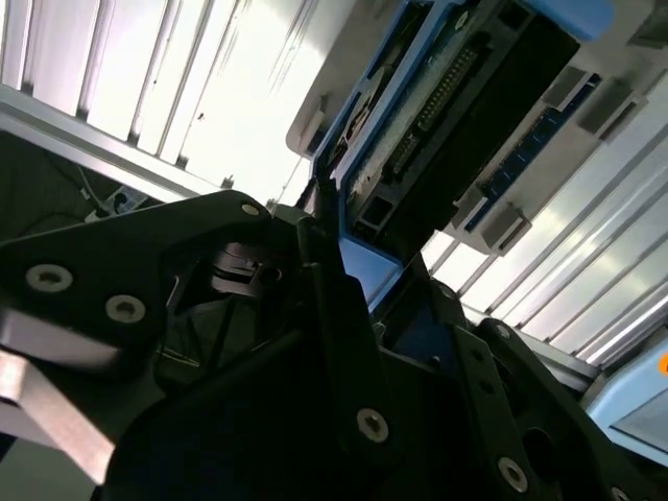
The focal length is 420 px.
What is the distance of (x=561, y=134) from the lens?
0.308 m

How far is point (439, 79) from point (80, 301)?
8.7 cm

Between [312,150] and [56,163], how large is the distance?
118.7 centimetres

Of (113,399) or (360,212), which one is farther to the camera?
(360,212)

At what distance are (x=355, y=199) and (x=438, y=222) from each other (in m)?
0.025

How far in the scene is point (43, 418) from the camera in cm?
6.0

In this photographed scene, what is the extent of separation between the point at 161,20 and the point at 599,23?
279 mm

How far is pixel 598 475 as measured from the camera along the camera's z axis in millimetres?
80

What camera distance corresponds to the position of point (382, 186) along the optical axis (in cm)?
10.9

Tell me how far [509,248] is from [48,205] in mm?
1373

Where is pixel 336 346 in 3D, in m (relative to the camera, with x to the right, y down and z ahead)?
(0.001, 0.018, 0.075)

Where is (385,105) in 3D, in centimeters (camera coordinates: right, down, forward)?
(1.6, -4.3, 12.4)

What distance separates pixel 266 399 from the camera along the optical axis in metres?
0.069

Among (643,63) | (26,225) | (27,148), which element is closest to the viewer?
(643,63)

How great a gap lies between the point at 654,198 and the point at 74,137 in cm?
47.5

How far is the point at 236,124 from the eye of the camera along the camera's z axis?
0.317 m

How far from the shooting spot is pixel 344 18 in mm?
277

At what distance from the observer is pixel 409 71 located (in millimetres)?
119

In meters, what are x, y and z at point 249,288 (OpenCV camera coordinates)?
(-0.021, 0.010, 0.106)

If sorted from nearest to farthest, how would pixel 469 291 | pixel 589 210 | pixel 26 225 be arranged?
1. pixel 589 210
2. pixel 469 291
3. pixel 26 225

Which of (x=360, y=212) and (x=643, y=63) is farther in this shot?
(x=643, y=63)

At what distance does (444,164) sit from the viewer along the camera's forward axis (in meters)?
0.103

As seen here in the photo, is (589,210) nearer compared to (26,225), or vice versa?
(589,210)
